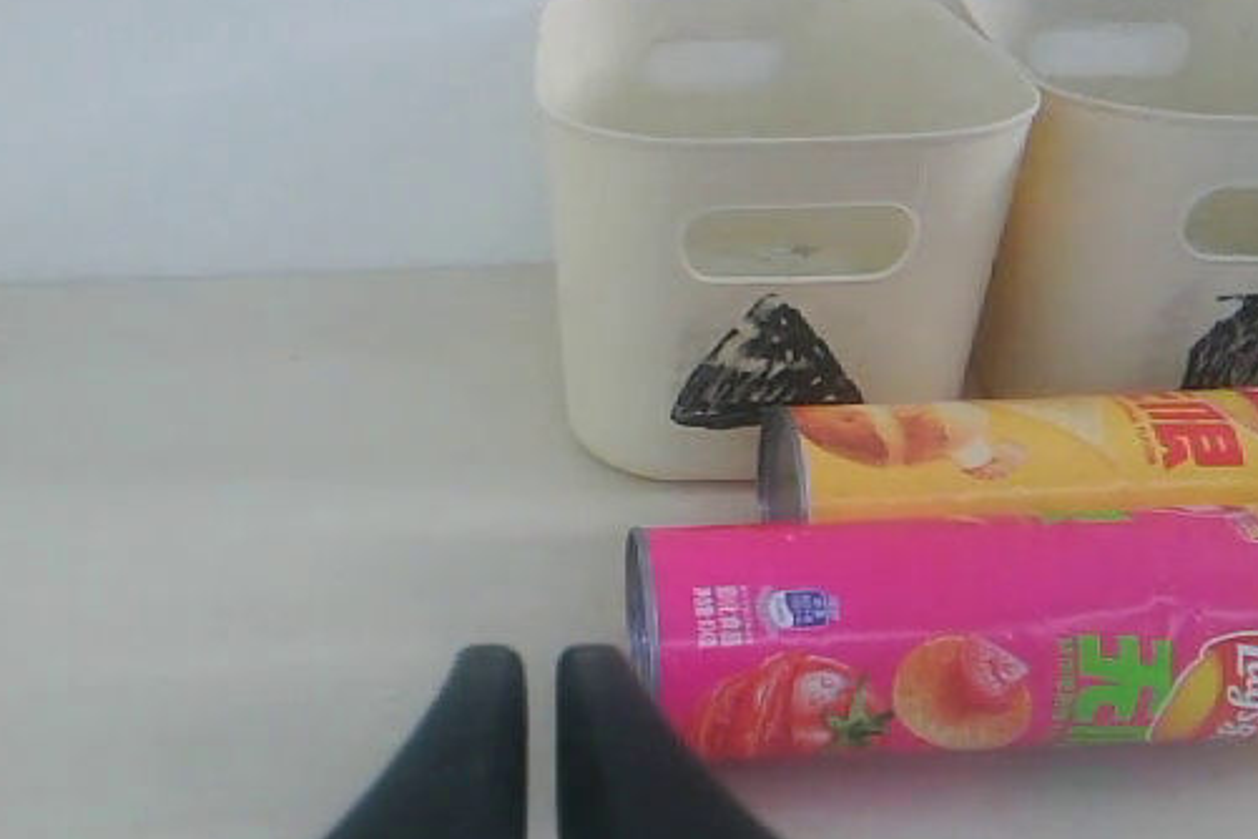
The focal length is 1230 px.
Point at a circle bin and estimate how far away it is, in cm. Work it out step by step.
Pixel: (787, 159)
Opposite edges: (555, 234), (1000, 227)
Size in the image = √((1000 - 555)² + (234 - 227)²) = 445 px
Actual size ≈ 15.9 cm
Distance = focal length · actual size / size in the image = 1230 · 15.9 / 445 = 43.9 cm
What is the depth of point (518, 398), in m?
0.573
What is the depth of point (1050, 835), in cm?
35.1
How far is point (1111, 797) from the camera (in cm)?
36.2
